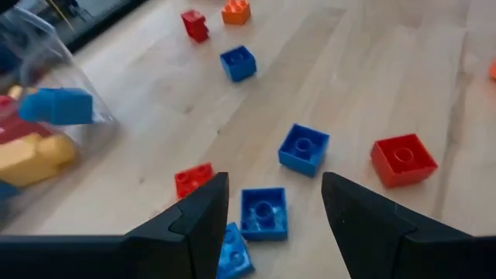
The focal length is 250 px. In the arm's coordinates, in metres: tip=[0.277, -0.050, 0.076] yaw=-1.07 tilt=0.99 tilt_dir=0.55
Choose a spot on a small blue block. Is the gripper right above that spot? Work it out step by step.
Small blue block: at (263, 212)
Going straight down, the gripper lands at: (274, 234)
Gap right in the picture: about -0.007 m
Gap up in the picture: about 0.016 m
Picture right, in the arm's axes = (cos(yaw), sin(yaw)) = (cos(-1.07), sin(-1.07)) = (0.480, -0.877)
Picture up, in the arm's axes = (-sin(yaw), cos(yaw)) = (0.877, 0.480)
Move = gap right * picture right + gap up * picture up = -0.007 * (0.480, -0.877) + 0.016 * (0.877, 0.480) = (0.011, 0.014) m
Target = tip + move = (0.277, -0.050) + (0.011, 0.014) = (0.288, -0.036) m
Length of the move = sqrt(0.011^2 + 0.014^2) = 0.018 m
Lined up (within 0.02 m)? 0.018 < 0.02, so yes
